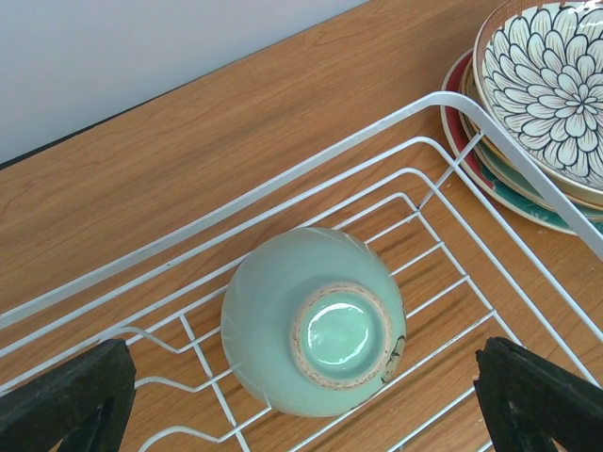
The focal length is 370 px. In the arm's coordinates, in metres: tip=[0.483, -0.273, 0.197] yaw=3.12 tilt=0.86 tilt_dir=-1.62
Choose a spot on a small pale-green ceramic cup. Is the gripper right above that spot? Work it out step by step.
Small pale-green ceramic cup: pixel (315, 319)
Going straight down, the gripper lands at: (296, 378)
Offset right in the picture: about 0.009 m
Offset up in the picture: about 0.027 m
Picture right, in the arm's axes = (cos(yaw), sin(yaw)) = (cos(3.12), sin(3.12)) = (-1.000, 0.022)
Picture up, in the arm's axes = (-sin(yaw), cos(yaw)) = (-0.022, -1.000)
Move = offset right * picture right + offset up * picture up = 0.009 * (-1.000, 0.022) + 0.027 * (-0.022, -1.000) = (-0.010, -0.027) m
Goal = tip + move = (0.483, -0.273) + (-0.010, -0.027) = (0.473, -0.300) m
Length of the move = sqrt((-0.010)^2 + (-0.027)^2) = 0.029 m
Lined up (within 0.02 m)? 0.029 >= 0.02, so no
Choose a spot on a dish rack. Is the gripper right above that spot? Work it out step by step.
Dish rack: pixel (587, 233)
Going straight down, the gripper lands at: (296, 378)
Offset right in the picture: about 0.144 m
Offset up in the picture: about 0.066 m
Picture right, in the arm's axes = (cos(yaw), sin(yaw)) = (cos(3.12), sin(3.12)) = (-1.000, 0.022)
Picture up, in the arm's axes = (-sin(yaw), cos(yaw)) = (-0.022, -1.000)
Move = offset right * picture right + offset up * picture up = 0.144 * (-1.000, 0.022) + 0.066 * (-0.022, -1.000) = (-0.145, -0.063) m
Goal = tip + move = (0.483, -0.273) + (-0.145, -0.063) = (0.338, -0.336) m
Length of the move = sqrt((-0.145)^2 + (-0.063)^2) = 0.158 m
Lined up (within 0.02 m)? 0.158 >= 0.02, so no
